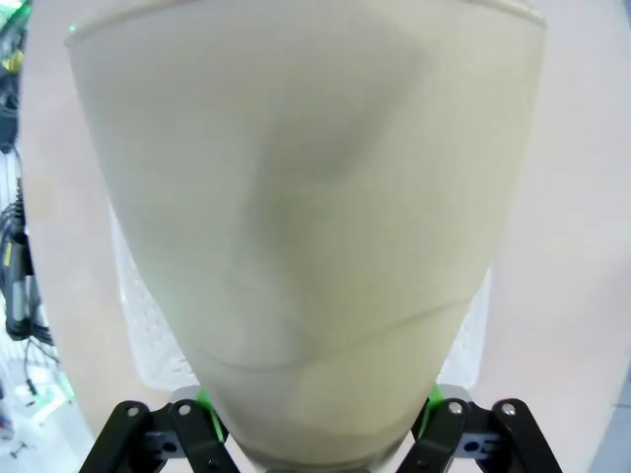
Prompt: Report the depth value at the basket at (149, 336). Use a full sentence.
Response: In this image, the depth of the basket at (149, 336) is roughly 27.5cm.

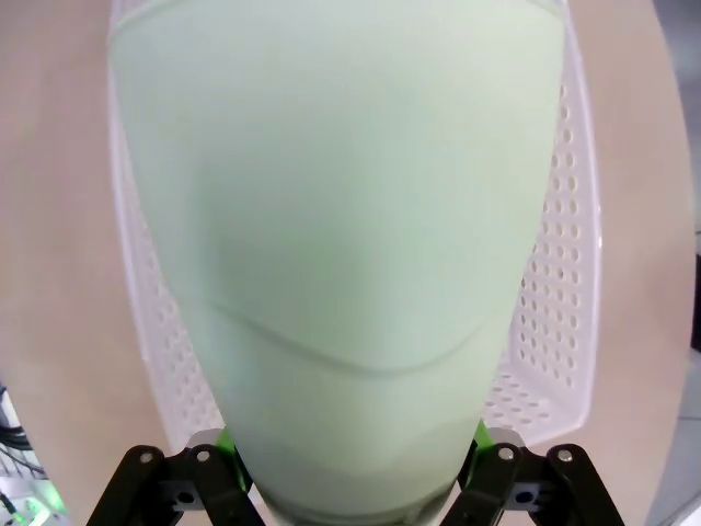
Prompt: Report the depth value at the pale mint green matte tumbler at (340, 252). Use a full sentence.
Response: In this image, the depth of the pale mint green matte tumbler at (340, 252) is roughly 5.9cm.

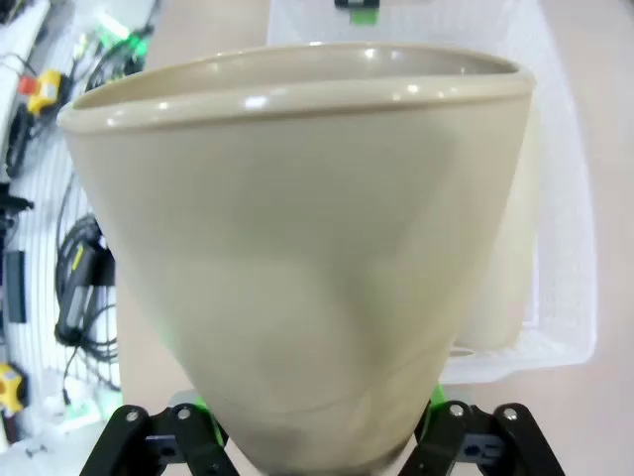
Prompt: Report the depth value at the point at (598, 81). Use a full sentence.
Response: In this image, the depth of the point at (598, 81) is roughly 24.7cm.

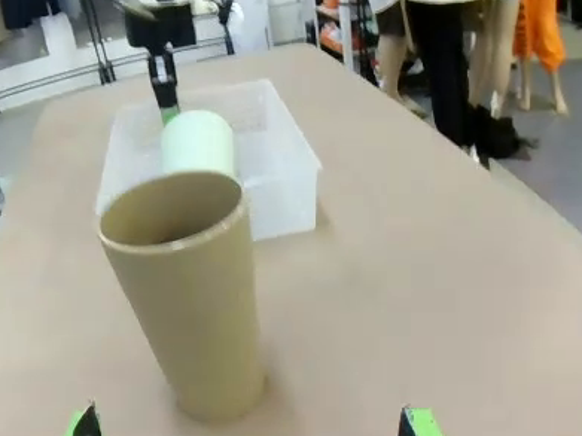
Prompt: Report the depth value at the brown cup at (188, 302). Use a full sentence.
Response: In this image, the depth of the brown cup at (188, 302) is roughly 28.0cm.

